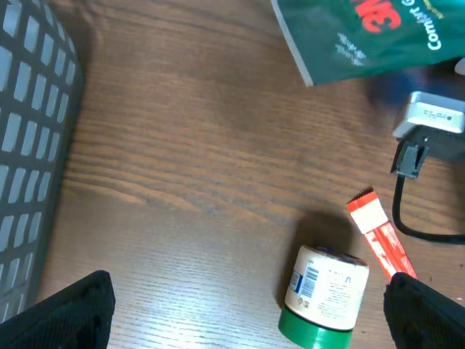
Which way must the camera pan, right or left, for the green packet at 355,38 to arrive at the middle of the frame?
right

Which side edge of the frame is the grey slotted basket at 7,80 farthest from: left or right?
right

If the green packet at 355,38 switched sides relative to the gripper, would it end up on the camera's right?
no

